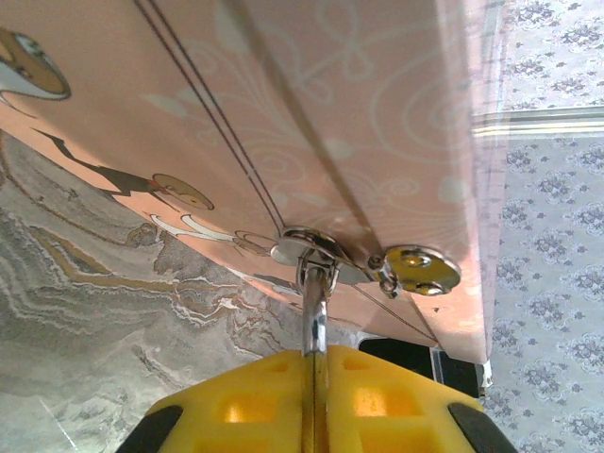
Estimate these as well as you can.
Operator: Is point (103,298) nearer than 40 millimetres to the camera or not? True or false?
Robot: false
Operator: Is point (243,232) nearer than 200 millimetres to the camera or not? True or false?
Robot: true
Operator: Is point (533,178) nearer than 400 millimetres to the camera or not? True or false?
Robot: false
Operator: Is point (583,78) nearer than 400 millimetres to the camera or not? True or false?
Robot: false
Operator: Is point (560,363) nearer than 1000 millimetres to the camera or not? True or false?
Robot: true
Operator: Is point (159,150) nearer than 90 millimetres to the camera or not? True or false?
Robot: true
